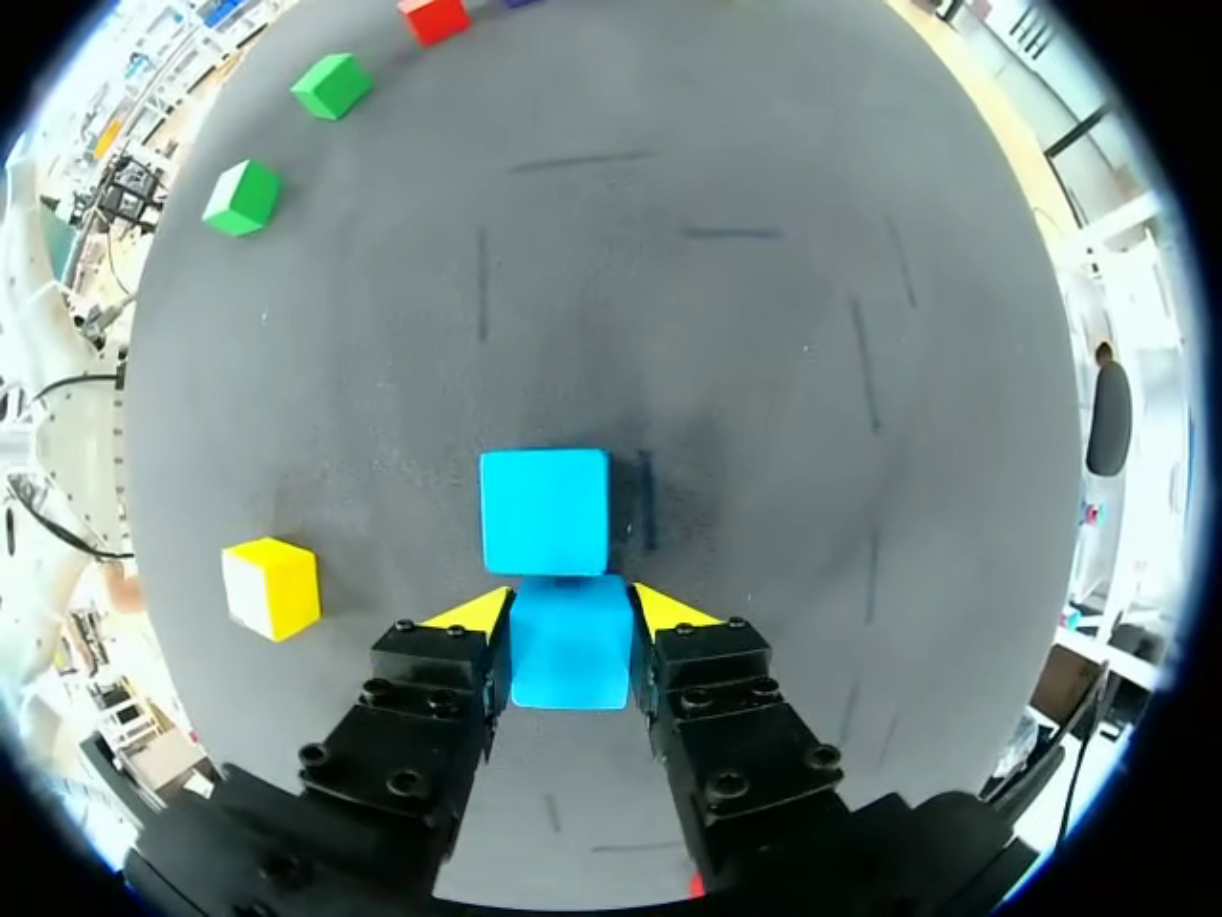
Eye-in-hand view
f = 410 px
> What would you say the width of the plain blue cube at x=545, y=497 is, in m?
about 0.030 metres
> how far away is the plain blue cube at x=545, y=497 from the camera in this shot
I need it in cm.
about 9.2 centimetres
